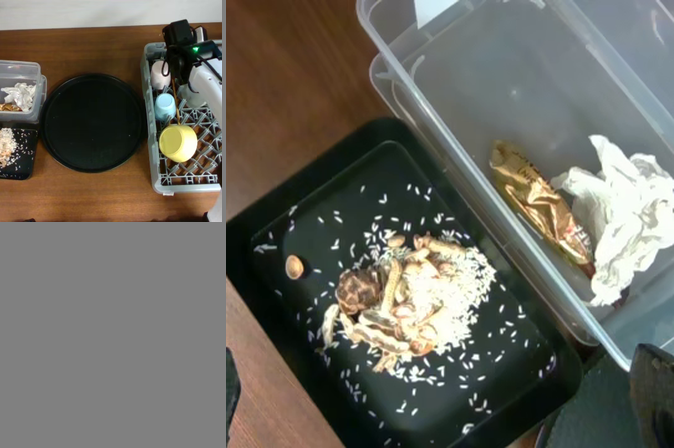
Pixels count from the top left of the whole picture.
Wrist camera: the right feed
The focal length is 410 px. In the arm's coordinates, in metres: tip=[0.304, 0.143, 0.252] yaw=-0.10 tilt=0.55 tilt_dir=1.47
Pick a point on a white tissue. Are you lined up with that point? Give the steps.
White tissue: pixel (636, 212)
Where the gripper would land: (436, 293)
Offset right in the picture ≈ 0.155 m
Offset up in the picture ≈ 0.066 m
Picture right, in the arm's axes = (cos(yaw), sin(yaw)) = (cos(-0.10), sin(-0.10)) = (0.995, -0.100)
Picture up, in the arm's axes = (-sin(yaw), cos(yaw)) = (0.100, 0.995)
Move = offset right * picture right + offset up * picture up = 0.155 * (0.995, -0.100) + 0.066 * (0.100, 0.995) = (0.161, 0.050) m
New position = tip + move = (0.304, 0.143) + (0.161, 0.050) = (0.465, 0.193) m
Length of the move = sqrt(0.161^2 + 0.050^2) = 0.169 m
Lined up (within 0.02 m)? 0.169 >= 0.02, so no
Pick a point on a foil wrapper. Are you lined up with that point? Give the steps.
Foil wrapper: pixel (536, 205)
Where the gripper would land: (436, 293)
Offset right in the picture ≈ 0.082 m
Offset up in the picture ≈ 0.073 m
Picture right, in the arm's axes = (cos(yaw), sin(yaw)) = (cos(-0.10), sin(-0.10)) = (0.995, -0.100)
Picture up, in the arm's axes = (-sin(yaw), cos(yaw)) = (0.100, 0.995)
Move = offset right * picture right + offset up * picture up = 0.082 * (0.995, -0.100) + 0.073 * (0.100, 0.995) = (0.089, 0.064) m
New position = tip + move = (0.304, 0.143) + (0.089, 0.064) = (0.393, 0.207) m
Length of the move = sqrt(0.089^2 + 0.064^2) = 0.110 m
Lined up (within 0.02 m)? 0.110 >= 0.02, so no
